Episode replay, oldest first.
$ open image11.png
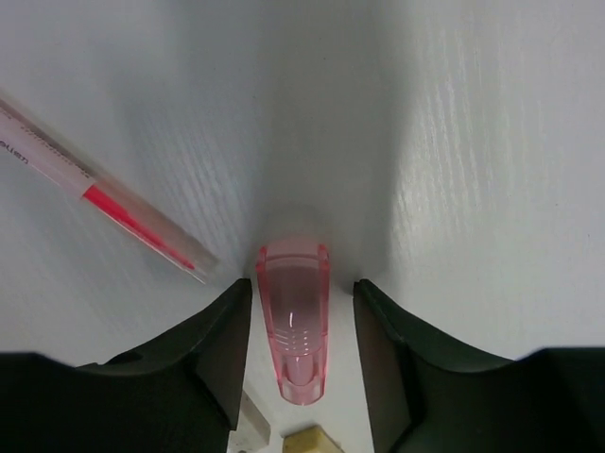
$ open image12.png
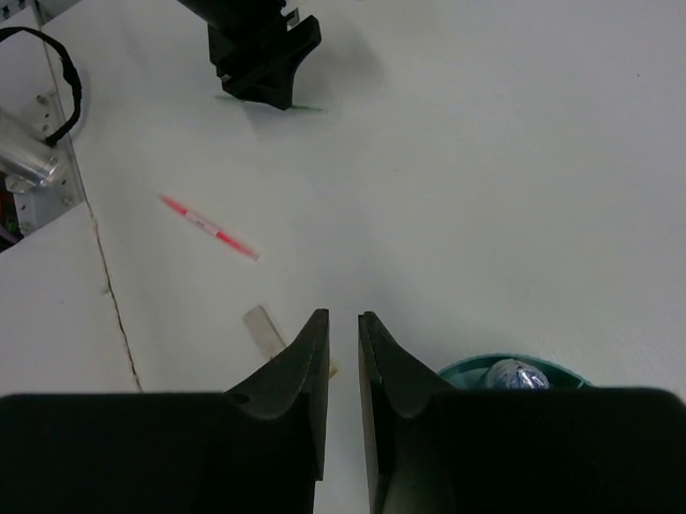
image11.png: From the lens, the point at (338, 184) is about 5.1 inches away.
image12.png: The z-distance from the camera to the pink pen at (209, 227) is 17.5 inches.
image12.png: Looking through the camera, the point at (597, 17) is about 16.3 inches away.
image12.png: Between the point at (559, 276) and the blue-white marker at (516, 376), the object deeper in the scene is the point at (559, 276).
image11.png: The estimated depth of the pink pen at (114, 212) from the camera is 5.1 inches.
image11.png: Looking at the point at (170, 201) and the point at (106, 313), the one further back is the point at (106, 313).
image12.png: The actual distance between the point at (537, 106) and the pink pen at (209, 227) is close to 13.8 inches.
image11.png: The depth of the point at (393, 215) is 5.3 inches.
